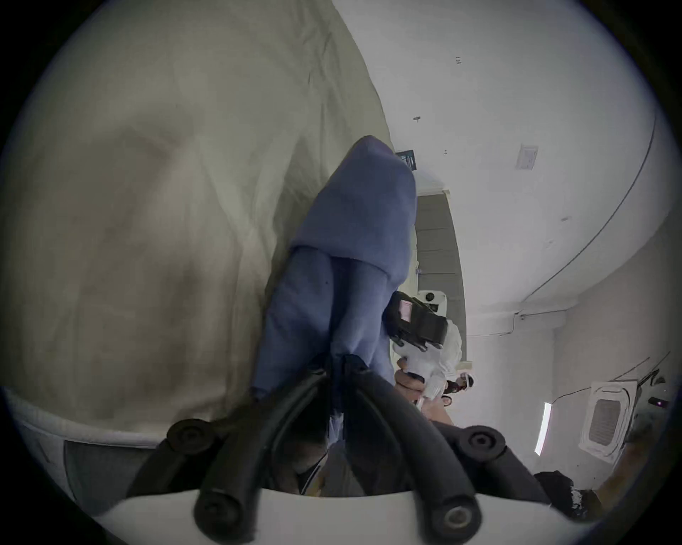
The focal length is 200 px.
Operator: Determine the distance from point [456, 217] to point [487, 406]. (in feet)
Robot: 16.9 feet
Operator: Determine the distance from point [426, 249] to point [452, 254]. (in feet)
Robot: 0.5 feet
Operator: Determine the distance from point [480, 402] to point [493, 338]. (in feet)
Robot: 5.7 feet
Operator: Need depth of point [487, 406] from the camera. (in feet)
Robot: 11.5 feet
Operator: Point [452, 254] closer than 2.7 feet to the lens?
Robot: no
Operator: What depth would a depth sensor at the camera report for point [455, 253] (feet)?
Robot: 3.5 feet
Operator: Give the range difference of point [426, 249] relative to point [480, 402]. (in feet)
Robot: -8.1 feet
